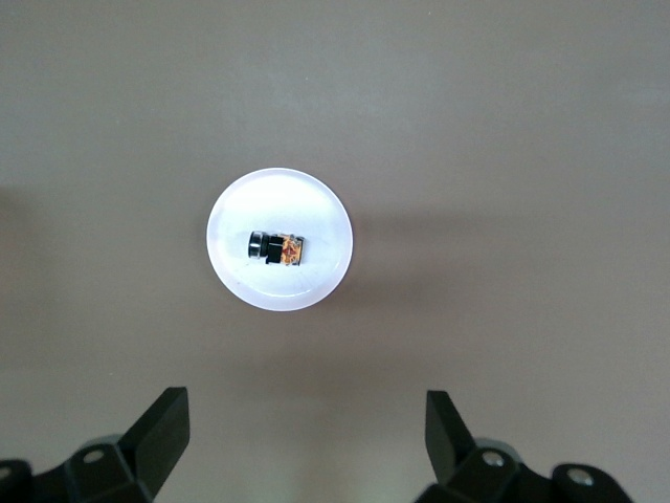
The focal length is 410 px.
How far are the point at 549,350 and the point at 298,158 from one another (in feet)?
1.414

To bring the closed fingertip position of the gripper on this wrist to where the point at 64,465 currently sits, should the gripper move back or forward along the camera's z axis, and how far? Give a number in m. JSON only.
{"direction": "back", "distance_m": 0.060}

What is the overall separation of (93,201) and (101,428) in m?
0.337

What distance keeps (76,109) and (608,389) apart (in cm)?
80.6

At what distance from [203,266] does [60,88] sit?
0.910ft

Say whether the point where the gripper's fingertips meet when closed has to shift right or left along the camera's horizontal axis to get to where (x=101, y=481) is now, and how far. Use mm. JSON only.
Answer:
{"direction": "left", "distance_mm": 46}

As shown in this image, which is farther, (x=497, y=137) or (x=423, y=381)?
(x=423, y=381)

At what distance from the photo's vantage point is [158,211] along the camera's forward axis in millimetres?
525

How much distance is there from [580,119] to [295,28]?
0.364 metres

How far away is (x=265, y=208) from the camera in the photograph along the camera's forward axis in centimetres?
52.1

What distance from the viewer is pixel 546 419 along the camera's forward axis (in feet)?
1.919

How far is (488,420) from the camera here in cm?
58.6

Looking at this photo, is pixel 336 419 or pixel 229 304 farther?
pixel 336 419

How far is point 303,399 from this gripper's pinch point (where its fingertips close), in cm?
44.6

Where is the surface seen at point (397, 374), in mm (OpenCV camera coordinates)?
(84, 171, 571)

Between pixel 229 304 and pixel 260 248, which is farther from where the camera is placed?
pixel 229 304

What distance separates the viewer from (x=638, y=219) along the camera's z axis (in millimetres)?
522

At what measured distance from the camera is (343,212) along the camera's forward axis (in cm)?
50.5

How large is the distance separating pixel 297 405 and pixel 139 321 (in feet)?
0.825

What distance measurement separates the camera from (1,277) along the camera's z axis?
0.546m

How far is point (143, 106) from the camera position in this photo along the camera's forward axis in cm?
49.7

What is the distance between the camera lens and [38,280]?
54.7cm

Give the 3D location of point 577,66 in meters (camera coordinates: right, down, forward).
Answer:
(0.288, -0.224, 0.482)

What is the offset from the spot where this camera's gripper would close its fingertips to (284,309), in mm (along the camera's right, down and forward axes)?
(-59, 14, 370)

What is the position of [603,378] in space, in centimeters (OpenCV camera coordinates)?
(37.8, 17.8, 57.0)
